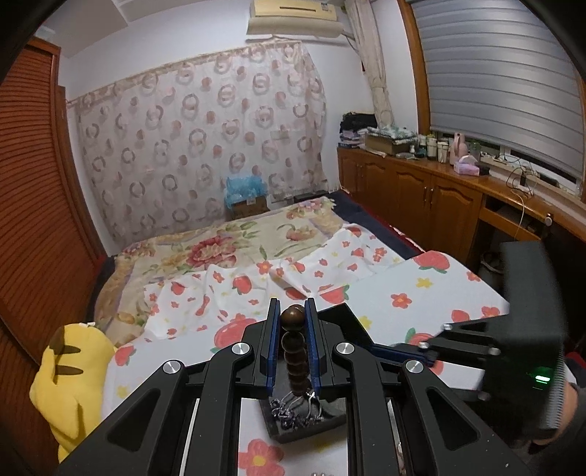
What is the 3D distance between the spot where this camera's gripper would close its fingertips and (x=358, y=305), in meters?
0.230

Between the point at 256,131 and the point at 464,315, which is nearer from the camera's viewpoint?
the point at 464,315

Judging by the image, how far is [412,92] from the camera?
137.2 centimetres

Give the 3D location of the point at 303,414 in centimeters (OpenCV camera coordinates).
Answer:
(1.1, 18.1, 19.8)

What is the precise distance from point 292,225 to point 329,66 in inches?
68.22

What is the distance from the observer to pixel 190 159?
168.6 centimetres

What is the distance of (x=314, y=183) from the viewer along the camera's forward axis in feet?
6.993

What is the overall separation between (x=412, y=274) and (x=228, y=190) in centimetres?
185.2

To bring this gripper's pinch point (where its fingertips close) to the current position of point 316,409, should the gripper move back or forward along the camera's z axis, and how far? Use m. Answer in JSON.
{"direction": "forward", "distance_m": 0.073}

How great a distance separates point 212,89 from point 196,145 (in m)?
0.521

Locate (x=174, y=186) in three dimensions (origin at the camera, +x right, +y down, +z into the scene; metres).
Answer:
(-1.038, -0.546, 1.727)

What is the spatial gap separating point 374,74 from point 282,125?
1019mm

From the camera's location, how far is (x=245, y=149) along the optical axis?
72.17 inches

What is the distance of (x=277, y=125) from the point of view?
1.797m

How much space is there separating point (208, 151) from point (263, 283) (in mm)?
1475

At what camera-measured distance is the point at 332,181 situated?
225.5 centimetres

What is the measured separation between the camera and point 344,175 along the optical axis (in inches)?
85.68

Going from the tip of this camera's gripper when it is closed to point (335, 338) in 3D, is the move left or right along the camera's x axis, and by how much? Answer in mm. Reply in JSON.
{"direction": "right", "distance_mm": 18}

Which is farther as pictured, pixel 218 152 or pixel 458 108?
pixel 218 152

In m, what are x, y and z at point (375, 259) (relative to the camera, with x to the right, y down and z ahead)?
(0.323, 0.041, 0.834)

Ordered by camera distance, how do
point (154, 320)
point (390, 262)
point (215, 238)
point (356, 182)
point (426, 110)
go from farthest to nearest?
1. point (356, 182)
2. point (426, 110)
3. point (215, 238)
4. point (390, 262)
5. point (154, 320)

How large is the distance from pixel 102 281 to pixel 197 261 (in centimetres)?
52.8

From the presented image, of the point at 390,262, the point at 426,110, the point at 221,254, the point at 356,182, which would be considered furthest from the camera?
the point at 356,182

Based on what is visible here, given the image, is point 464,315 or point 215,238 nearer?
point 464,315

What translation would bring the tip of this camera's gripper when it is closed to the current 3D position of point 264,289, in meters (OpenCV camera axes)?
(-0.097, 0.104, 0.641)

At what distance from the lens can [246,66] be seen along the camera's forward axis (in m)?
1.439

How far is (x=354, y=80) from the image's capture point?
1.758 metres
